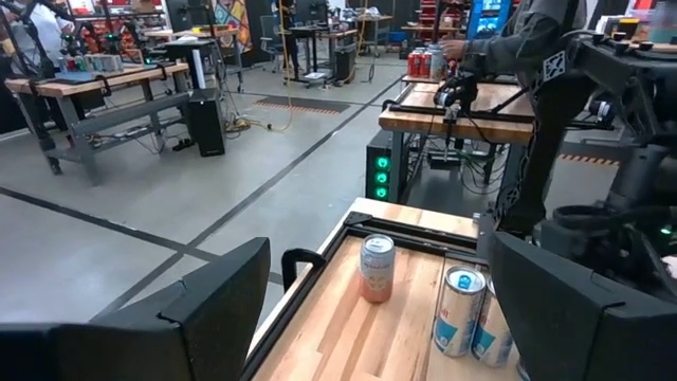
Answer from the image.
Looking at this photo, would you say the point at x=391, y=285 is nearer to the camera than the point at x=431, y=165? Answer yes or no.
yes
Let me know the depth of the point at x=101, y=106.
3.48 metres
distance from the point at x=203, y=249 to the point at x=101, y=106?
2.36 metres
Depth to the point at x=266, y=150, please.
3.72 metres
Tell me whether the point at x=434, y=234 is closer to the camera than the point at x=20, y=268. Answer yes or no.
yes
